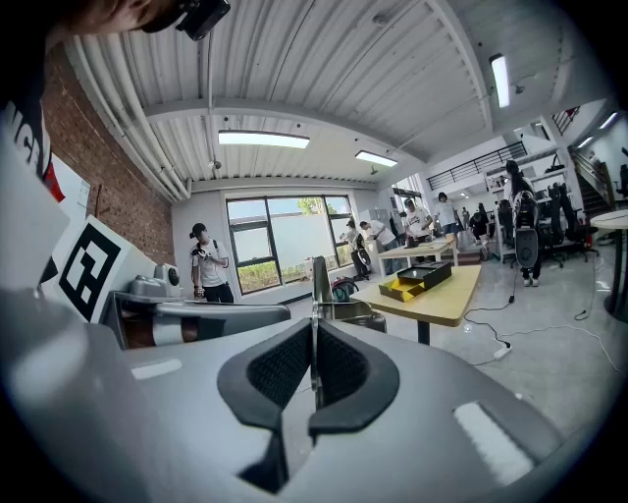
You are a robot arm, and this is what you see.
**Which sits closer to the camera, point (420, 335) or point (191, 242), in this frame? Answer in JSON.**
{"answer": "point (420, 335)"}

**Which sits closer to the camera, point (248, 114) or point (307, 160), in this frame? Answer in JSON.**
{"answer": "point (248, 114)"}

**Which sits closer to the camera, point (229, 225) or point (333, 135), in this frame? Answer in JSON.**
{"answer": "point (333, 135)"}

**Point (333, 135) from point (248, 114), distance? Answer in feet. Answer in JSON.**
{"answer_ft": 12.4}

